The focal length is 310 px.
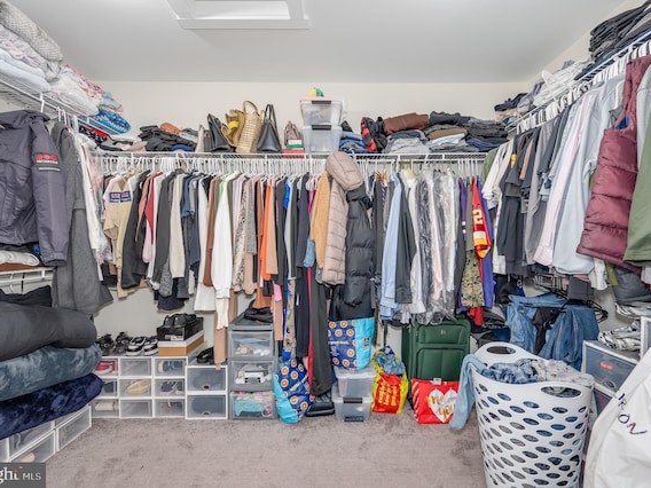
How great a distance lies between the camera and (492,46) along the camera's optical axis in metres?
2.21

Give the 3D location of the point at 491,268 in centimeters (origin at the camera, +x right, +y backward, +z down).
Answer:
(113, -208, 17)

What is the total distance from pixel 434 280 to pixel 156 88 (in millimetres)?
2863

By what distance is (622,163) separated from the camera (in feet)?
3.60

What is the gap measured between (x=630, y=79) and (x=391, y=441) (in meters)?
2.20

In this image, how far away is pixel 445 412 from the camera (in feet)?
7.03

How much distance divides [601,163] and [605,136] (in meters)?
0.10

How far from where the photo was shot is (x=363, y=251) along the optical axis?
197 centimetres

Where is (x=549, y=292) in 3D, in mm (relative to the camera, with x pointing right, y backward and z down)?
(1715, -2309, 373)

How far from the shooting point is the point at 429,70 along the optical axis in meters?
2.54

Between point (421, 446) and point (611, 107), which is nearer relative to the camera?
point (611, 107)

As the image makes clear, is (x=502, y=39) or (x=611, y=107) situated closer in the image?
(x=611, y=107)

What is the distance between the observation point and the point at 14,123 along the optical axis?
1659 millimetres

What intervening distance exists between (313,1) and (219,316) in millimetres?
2029

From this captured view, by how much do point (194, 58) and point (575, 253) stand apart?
2.80 m

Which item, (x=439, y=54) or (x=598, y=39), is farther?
(x=439, y=54)

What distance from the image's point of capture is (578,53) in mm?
2145

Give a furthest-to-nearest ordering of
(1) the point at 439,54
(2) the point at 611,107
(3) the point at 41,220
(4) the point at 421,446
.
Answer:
(1) the point at 439,54 > (4) the point at 421,446 > (3) the point at 41,220 > (2) the point at 611,107

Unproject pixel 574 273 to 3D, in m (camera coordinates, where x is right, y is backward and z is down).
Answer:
(1.10, -1.33, 0.13)

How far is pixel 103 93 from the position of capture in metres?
2.47

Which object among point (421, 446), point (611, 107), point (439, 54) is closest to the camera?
point (611, 107)

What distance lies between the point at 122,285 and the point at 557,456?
102 inches

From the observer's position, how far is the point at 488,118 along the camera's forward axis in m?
2.76
